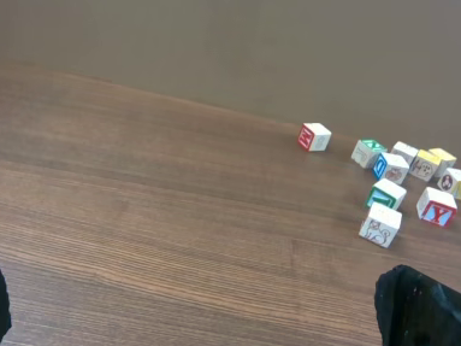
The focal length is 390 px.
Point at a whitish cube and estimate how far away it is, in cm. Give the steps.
Position in the image: (368, 148)
Edges: (357, 163), (376, 141)
Size in the image = sqrt((376 - 357)^2 + (163 - 141)^2) = 29 px
True size ≈ 4.0 cm
Distance from the camera = focal length * true size / size in the image = 390 * 4.0 / 29 = 53.8 cm
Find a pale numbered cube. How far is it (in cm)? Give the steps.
Position in the image: (382, 224)
Edges: (373, 241), (389, 209)
Size in the image = sqrt((389 - 373)^2 + (241 - 209)^2) = 36 px
True size ≈ 3.7 cm
Distance from the camera = focal length * true size / size in the image = 390 * 3.7 / 36 = 40.1 cm
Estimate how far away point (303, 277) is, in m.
0.341
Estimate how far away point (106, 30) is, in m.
0.602
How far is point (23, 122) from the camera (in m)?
0.481
